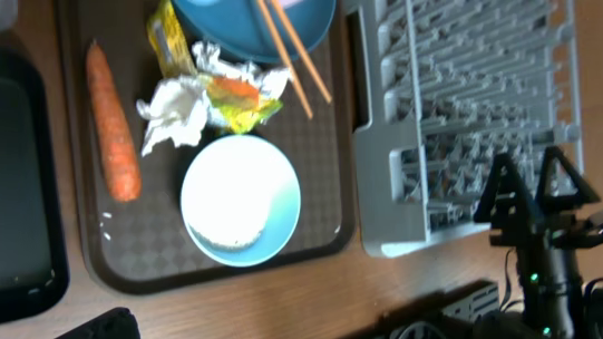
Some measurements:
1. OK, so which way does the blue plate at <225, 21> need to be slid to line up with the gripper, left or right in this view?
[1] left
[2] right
[2] right
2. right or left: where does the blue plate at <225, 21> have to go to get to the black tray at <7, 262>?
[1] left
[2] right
[1] left
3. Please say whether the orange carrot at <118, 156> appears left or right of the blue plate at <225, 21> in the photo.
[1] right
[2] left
[2] left
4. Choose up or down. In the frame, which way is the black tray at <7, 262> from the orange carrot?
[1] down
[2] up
[1] down
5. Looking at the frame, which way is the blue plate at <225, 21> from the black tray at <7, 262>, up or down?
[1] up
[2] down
[1] up
